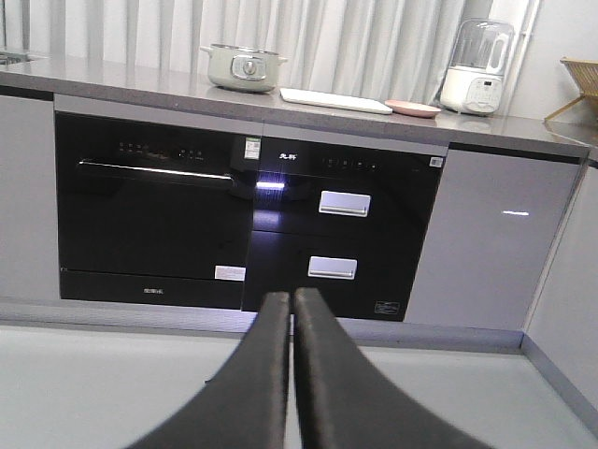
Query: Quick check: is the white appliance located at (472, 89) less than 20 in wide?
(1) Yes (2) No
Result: (1) Yes
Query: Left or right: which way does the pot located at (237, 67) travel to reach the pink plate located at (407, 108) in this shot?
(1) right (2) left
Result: (1) right
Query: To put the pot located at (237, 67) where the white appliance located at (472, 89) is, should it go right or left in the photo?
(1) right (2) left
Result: (1) right
